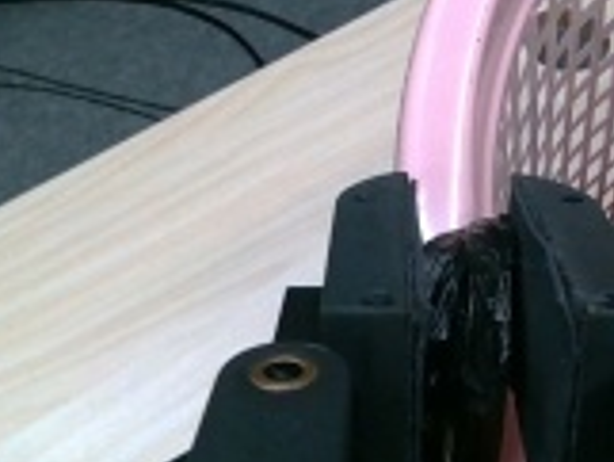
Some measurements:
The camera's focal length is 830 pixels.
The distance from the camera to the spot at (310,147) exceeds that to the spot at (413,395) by 0.365 m.
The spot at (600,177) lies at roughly 0.242 m from the camera.
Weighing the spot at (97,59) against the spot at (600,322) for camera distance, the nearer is the spot at (600,322).
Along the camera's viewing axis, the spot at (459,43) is 0.122 m out.
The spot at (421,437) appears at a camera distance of 0.082 m.
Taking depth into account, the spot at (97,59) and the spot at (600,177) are 1.190 m apart.
